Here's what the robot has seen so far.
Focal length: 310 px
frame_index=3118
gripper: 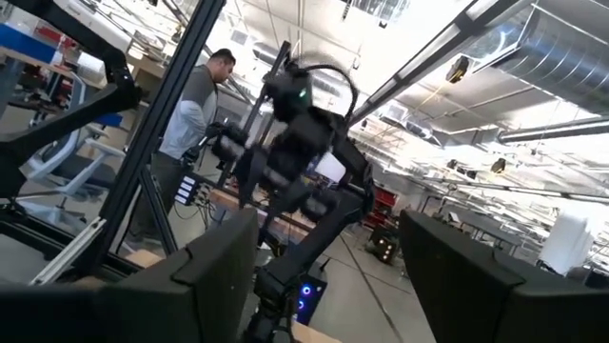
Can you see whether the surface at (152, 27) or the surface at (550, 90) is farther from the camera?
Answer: surface at (152, 27)
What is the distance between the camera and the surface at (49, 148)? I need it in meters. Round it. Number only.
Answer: 1.9
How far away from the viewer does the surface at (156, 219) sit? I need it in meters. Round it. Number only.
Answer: 0.6
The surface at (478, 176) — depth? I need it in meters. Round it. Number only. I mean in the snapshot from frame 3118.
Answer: 5.1
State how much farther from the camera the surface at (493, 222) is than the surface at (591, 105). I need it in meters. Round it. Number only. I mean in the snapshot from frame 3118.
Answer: 2.5
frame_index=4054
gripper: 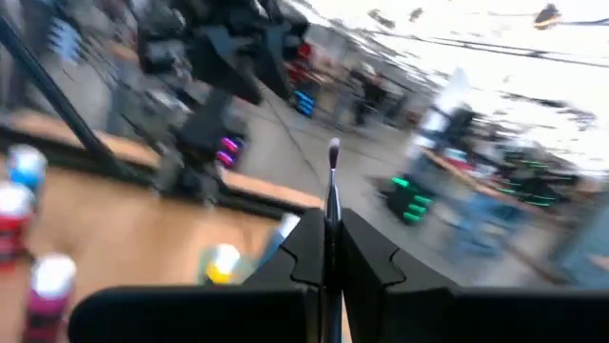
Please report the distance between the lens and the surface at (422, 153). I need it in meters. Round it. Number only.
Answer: 3.8
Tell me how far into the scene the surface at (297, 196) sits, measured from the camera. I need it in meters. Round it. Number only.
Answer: 0.9
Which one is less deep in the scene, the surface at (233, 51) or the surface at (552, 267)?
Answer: surface at (233, 51)
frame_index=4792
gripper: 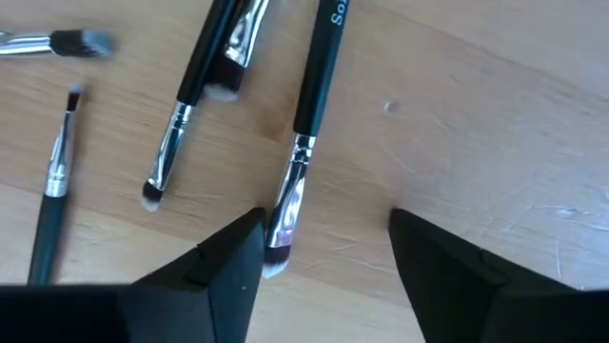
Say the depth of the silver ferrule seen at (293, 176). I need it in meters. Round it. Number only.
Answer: 0.1
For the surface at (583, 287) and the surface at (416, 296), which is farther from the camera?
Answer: surface at (583, 287)
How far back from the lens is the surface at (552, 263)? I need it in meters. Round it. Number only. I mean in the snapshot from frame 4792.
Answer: 0.1
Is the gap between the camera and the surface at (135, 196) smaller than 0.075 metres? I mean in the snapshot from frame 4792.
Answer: no
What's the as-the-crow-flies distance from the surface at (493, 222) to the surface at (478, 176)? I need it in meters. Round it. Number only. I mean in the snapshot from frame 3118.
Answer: 0.8
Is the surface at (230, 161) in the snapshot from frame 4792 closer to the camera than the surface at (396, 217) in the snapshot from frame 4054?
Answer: yes
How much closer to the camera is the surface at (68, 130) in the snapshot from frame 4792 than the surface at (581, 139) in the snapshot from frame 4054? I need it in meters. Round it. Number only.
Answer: 3.4
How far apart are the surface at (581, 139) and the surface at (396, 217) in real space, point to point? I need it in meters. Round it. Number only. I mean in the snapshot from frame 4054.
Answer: 2.3
